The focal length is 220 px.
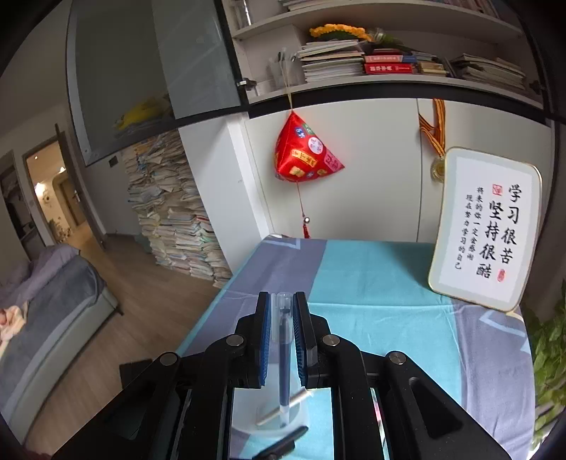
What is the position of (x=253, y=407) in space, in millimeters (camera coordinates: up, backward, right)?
(-213, -220, -36)

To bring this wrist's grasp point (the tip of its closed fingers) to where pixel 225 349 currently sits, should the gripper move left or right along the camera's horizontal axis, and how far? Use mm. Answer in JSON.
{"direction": "left", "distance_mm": 22}

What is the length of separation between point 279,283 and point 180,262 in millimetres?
1188

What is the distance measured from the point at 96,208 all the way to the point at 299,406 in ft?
12.998

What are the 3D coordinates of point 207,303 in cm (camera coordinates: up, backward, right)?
(-34.6, -114.2, -41.2)

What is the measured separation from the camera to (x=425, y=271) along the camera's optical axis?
341mm

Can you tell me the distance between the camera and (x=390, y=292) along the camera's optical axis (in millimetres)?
329

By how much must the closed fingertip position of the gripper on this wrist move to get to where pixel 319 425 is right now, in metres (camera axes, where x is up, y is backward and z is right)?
(-0.179, -0.055, 0.043)

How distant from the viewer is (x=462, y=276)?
0.259 meters

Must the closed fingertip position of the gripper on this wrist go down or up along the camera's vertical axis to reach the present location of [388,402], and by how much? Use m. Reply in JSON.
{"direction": "down", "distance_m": 0.018}

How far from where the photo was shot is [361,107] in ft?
1.527

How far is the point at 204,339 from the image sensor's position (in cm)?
32.9

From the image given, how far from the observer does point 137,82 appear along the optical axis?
13.49 inches

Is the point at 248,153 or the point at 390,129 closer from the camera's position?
the point at 390,129

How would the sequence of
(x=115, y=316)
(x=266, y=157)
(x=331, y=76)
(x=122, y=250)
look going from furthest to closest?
1. (x=122, y=250)
2. (x=115, y=316)
3. (x=266, y=157)
4. (x=331, y=76)

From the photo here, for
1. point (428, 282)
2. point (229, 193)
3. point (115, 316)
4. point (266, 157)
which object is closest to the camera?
point (428, 282)

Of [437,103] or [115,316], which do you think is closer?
[437,103]

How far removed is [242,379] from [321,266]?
373 mm

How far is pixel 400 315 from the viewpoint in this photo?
11.26 inches

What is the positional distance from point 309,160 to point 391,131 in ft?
0.789

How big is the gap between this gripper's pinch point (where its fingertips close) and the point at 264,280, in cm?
30.9

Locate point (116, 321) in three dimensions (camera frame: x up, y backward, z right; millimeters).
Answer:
(-546, -1106, -1129)

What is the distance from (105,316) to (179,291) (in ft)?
1.963

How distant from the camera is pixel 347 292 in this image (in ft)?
1.170

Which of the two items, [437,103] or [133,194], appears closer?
[437,103]

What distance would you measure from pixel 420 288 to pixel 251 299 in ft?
1.003

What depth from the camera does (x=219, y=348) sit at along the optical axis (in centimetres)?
7.3
